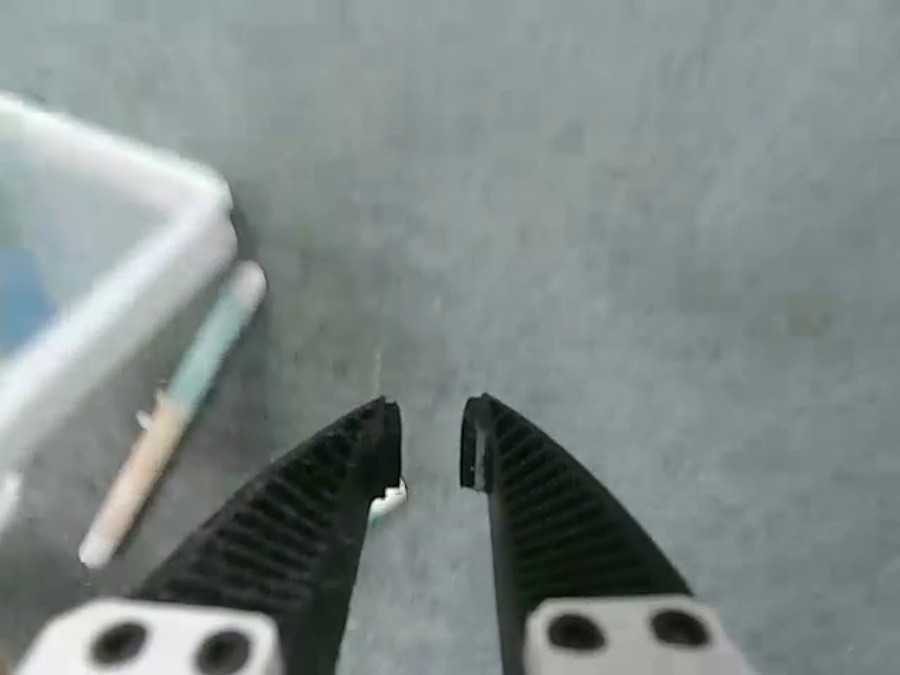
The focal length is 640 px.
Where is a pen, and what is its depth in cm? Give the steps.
Position in the image: (176, 408)
Opposite edges: (83, 561), (253, 263)
Size in the image = √((253 − 83)² + (561 − 263)²) = 343 px
Actual size ≈ 14.6 cm
Depth = focal length × actual size / size in the image = 640 × 14.6 / 343 = 27.2 cm
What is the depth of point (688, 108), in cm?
26.1
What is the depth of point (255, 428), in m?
0.27
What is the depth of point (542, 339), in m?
0.27
